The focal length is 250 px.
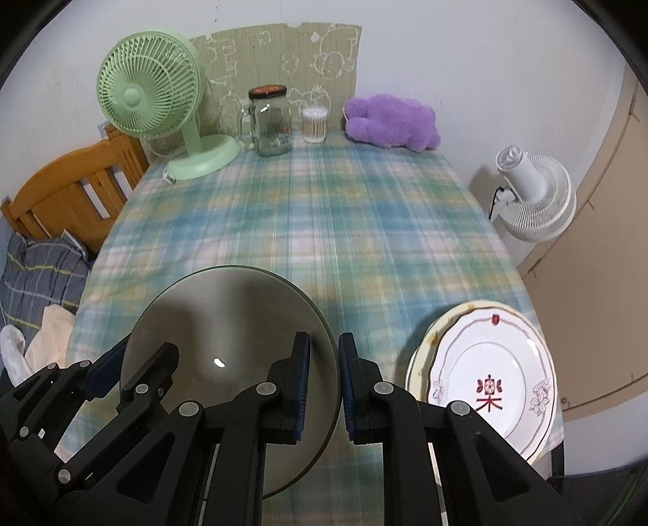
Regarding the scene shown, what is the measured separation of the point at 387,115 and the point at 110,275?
1.980 feet

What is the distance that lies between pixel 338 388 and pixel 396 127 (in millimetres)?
532

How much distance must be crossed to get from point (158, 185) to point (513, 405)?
68.1 centimetres

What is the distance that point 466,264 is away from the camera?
1.046 ft

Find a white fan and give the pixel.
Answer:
[535, 194]

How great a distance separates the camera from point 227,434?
5.6cm

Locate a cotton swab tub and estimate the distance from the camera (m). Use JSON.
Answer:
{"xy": [314, 124], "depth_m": 0.449}

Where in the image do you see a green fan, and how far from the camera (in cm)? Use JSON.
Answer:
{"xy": [162, 105], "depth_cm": 25.3}

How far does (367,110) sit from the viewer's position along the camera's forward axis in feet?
1.483

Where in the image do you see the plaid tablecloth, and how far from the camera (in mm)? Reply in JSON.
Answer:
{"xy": [324, 219], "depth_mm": 354}

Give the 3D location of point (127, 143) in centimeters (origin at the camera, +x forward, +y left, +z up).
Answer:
(41.8, 49.2, 33.7)

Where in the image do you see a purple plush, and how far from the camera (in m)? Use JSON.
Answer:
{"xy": [393, 121], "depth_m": 0.444}

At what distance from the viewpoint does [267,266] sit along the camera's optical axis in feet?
1.000

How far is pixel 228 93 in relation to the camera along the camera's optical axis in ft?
1.392

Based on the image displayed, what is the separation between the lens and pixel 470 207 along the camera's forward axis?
1.291ft

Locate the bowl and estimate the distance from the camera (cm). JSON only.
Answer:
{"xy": [227, 332], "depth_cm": 15.5}

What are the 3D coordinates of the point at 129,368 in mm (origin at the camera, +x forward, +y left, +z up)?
(106, 112, -54)

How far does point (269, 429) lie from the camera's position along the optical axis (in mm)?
64

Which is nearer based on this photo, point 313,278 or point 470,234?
point 313,278

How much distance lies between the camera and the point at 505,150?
46.7cm

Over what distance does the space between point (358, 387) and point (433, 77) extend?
2.177 ft
